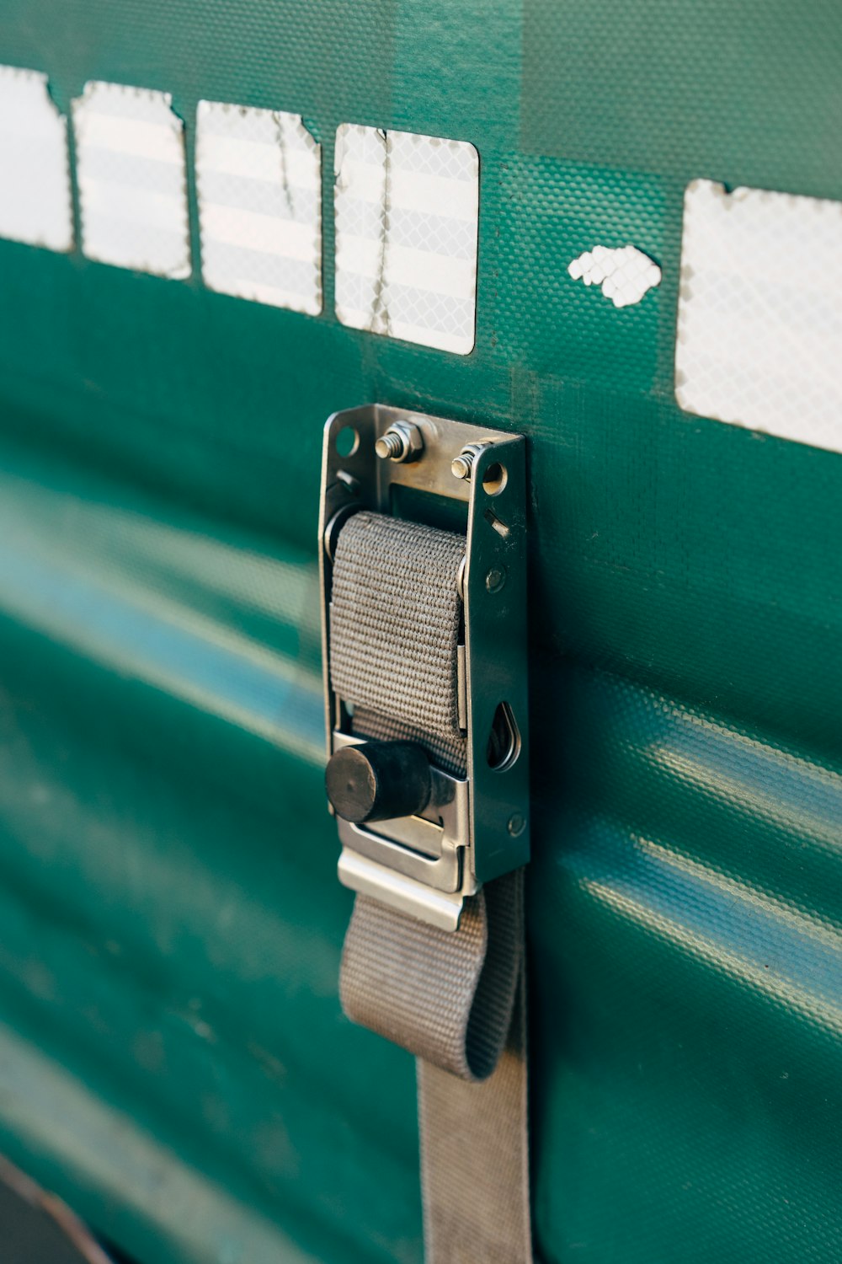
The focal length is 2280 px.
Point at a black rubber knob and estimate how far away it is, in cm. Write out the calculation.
Pixel: (378, 781)
Endpoints: (326, 785), (430, 776)
Apparent size = √((430 - 326)² + (785 - 776)²) = 104 px
True size ≈ 2.7 cm
Distance = focal length · true size / apparent size = 2280 · 2.7 / 104 = 59.2 cm
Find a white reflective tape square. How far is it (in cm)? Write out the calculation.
Pixel: (408, 237)
Endpoints: (393, 133), (425, 345)
Apparent size = √((425 - 393)² + (345 - 133)²) = 214 px
True size ≈ 5.3 cm
Distance = focal length · true size / apparent size = 2280 · 5.3 / 214 = 56.5 cm
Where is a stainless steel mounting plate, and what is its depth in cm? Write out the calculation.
Pixel: (486, 655)
Endpoints: (429, 416), (455, 924)
Apparent size = √((455 - 429)² + (924 - 416)²) = 509 px
True size ≈ 13.0 cm
Distance = focal length · true size / apparent size = 2280 · 13.0 / 509 = 58.2 cm
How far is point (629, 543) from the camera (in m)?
0.545
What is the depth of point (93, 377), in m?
0.682
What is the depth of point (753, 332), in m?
0.505
